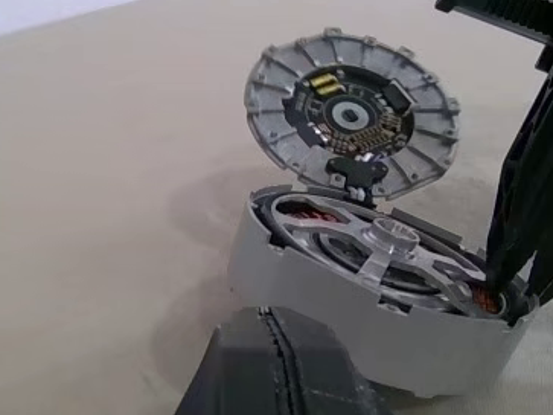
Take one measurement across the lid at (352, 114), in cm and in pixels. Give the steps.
Actual span ≈ 7.8 cm
Opposite edges: (247, 81), (455, 147)
Span in the image = √((455 - 247)² + (147 - 81)²) = 218 px
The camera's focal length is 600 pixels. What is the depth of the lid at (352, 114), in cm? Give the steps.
Depth = focal length · actual span / span in the image = 600 · 7.8 / 218 = 21.5 cm
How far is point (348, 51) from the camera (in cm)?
22.2
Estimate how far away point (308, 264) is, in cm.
15.8
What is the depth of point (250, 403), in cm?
6.7
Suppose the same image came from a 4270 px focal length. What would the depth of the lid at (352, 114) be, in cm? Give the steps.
Depth = focal length · actual span / span in the image = 4270 · 7.8 / 218 = 152.8 cm
